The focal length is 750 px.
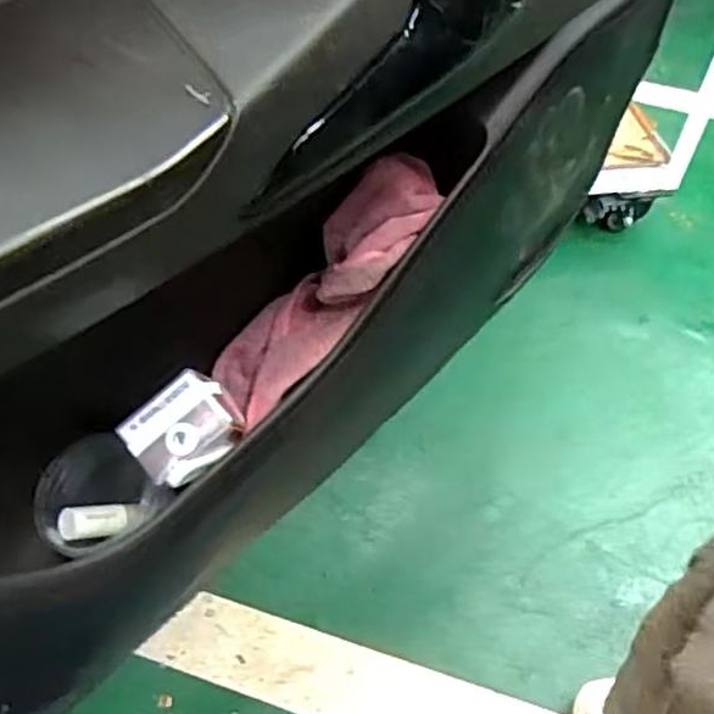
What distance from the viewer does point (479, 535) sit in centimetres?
106.3

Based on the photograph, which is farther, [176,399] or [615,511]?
[615,511]

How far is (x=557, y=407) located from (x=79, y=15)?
1.067 metres

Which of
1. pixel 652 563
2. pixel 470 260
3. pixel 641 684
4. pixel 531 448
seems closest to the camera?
pixel 641 684

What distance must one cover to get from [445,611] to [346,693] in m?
0.165

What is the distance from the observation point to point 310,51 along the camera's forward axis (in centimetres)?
24.1

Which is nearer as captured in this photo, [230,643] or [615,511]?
[230,643]

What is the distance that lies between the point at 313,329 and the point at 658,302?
1.082 metres

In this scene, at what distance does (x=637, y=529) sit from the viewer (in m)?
1.076

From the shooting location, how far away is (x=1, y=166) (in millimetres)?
278

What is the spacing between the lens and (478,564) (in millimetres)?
1033

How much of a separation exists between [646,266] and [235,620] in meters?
0.980

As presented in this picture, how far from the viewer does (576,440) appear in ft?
3.847

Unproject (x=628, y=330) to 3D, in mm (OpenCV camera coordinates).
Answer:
(487, -47, 1323)

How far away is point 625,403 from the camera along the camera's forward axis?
48.12 inches

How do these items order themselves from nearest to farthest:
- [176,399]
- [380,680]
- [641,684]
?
1. [641,684]
2. [176,399]
3. [380,680]

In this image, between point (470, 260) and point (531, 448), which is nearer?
point (470, 260)

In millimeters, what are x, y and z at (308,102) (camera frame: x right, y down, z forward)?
(-16, -87, 254)

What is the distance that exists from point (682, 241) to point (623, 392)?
1.377ft

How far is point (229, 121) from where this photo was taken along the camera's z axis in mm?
233

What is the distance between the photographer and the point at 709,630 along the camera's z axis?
0.294 meters

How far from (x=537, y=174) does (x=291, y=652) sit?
0.702 metres

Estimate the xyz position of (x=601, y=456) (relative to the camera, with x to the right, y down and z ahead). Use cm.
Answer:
(38.1, 15.5, 115.6)
